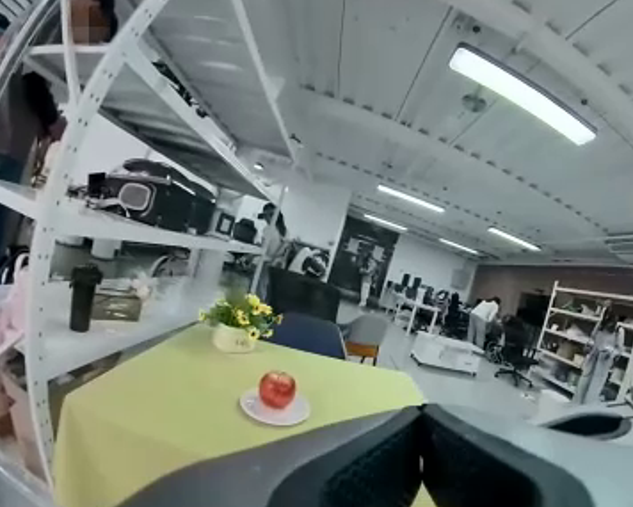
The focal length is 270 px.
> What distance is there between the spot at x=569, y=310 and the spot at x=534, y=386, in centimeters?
162.1 centimeters
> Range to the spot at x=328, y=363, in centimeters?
90.9 centimeters
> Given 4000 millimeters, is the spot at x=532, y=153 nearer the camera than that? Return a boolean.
true
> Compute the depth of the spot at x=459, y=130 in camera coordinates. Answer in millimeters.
2613 millimeters
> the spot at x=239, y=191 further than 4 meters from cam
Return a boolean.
false
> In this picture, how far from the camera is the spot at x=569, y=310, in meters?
3.250 meters
